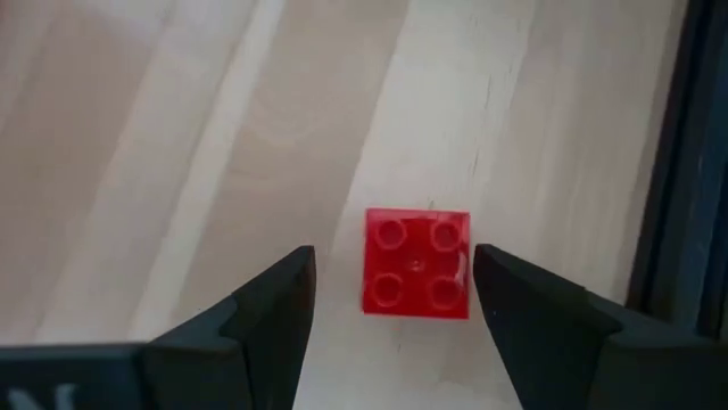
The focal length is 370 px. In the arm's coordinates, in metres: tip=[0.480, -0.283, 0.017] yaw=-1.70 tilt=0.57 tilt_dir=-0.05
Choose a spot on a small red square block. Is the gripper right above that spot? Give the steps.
Small red square block: pixel (415, 284)
Going straight down, the gripper lands at: (402, 265)
Gap right in the picture ~ 0.005 m
Gap up in the picture ~ -0.005 m
Picture right, in the arm's axes = (cos(yaw), sin(yaw)) = (cos(-1.70), sin(-1.70)) = (-0.129, -0.992)
Picture up, in the arm's axes = (-sin(yaw), cos(yaw)) = (0.992, -0.129)
Move = gap right * picture right + gap up * picture up = 0.005 * (-0.129, -0.992) + (-0.005) * (0.992, -0.129) = (-0.006, -0.004) m
New position = tip + move = (0.480, -0.283) + (-0.006, -0.004) = (0.474, -0.287) m
Distance to move = sqrt((-0.006)**2 + (-0.004)**2) = 0.007 m
Lined up (within 0.02 m)? 0.007 < 0.02, so yes
